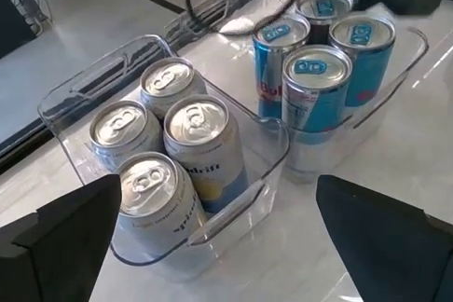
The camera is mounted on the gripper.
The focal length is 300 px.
Interpolating halfway from the blue can located at (281, 36) toward the silver can located at (126, 130), is the new point to the left or right of where you started?
Answer:
left
Which way, leftward or rightward in the camera's view, must the blue can located at (281, 36) be slid to knock into the silver can located at (126, 130)?
Answer:
leftward
